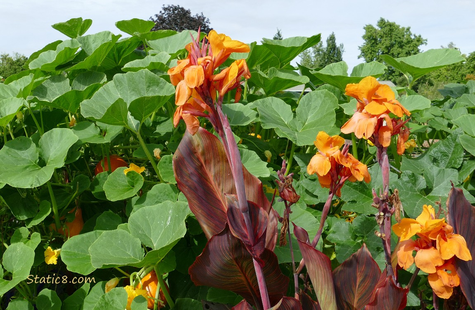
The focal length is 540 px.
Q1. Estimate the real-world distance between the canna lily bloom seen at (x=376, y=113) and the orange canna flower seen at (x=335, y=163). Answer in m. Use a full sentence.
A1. The real-world distance between the canna lily bloom seen at (x=376, y=113) and the orange canna flower seen at (x=335, y=163) is approximately 0.16 meters.

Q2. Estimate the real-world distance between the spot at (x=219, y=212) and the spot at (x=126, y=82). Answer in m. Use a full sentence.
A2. The real-world distance between the spot at (x=219, y=212) and the spot at (x=126, y=82) is approximately 0.69 meters.

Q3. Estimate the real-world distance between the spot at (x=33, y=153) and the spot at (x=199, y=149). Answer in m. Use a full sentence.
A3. The real-world distance between the spot at (x=33, y=153) and the spot at (x=199, y=149) is approximately 0.72 meters.

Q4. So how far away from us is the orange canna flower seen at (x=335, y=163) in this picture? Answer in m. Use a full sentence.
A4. The distance between the lens and the orange canna flower seen at (x=335, y=163) is 1.34 meters.

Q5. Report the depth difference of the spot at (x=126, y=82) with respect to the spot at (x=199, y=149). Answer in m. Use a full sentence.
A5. Seen from the camera, the spot at (x=126, y=82) lies further off than the spot at (x=199, y=149) by about 0.41 meters.

